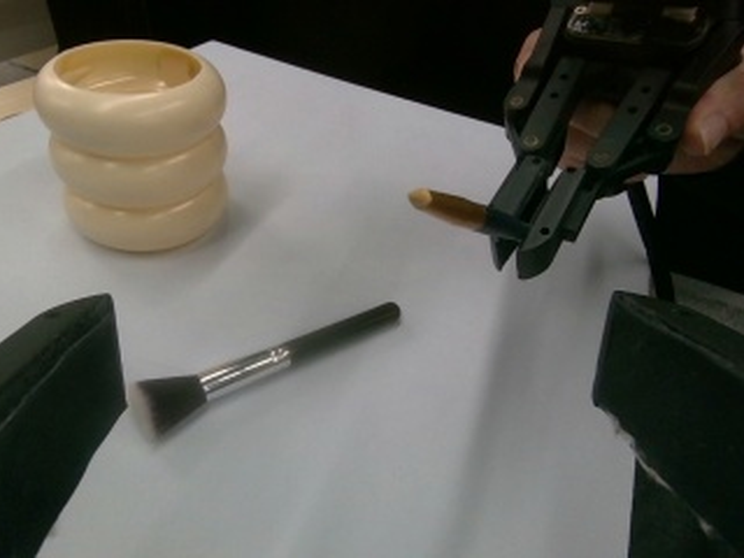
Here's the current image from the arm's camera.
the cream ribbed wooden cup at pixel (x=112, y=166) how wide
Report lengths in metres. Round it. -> Close to 0.10 m.
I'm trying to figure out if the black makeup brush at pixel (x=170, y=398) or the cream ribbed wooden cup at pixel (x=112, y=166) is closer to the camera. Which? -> The nearer one is the black makeup brush.
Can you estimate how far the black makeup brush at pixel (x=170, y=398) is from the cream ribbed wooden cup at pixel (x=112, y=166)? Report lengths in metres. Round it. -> Around 0.13 m, point to point.
